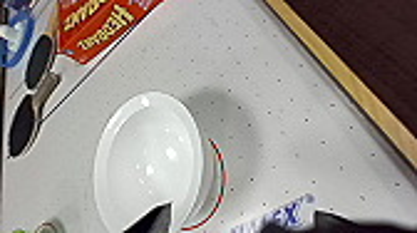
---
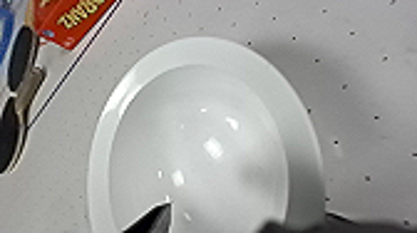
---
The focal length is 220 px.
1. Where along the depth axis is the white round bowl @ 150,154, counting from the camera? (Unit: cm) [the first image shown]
approximately 26.7 centimeters
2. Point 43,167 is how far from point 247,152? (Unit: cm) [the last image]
approximately 36.4 centimeters
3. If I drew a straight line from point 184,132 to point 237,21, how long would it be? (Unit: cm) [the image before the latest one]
approximately 15.8 centimeters
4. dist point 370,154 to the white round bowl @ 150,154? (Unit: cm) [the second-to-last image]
approximately 21.8 centimeters
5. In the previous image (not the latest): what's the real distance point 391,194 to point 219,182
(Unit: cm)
approximately 14.8 centimeters
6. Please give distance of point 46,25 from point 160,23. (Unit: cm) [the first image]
approximately 47.7 centimeters
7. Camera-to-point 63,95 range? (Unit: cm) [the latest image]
approximately 35.5 centimeters
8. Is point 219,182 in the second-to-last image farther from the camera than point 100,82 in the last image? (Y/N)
N
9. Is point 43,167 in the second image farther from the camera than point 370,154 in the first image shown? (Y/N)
Y
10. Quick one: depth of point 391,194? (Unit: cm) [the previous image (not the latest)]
approximately 16.7 centimeters
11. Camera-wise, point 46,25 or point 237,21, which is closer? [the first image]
point 237,21
